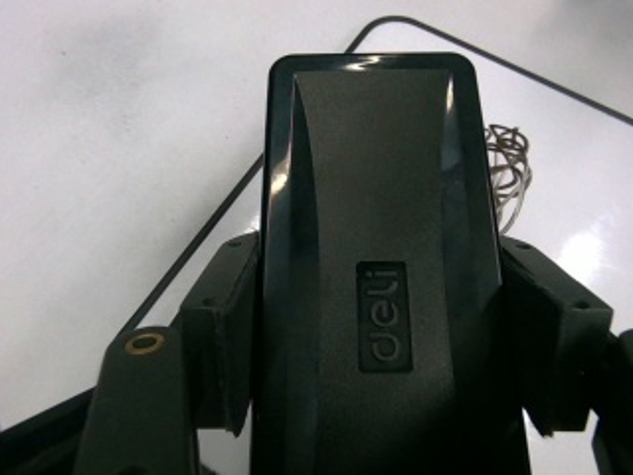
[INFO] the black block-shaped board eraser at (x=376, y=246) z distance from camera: 80 mm.
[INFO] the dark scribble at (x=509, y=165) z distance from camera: 173 mm.
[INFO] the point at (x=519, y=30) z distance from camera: 212 mm.
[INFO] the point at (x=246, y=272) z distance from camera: 78 mm.
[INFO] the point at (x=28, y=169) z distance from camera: 173 mm.
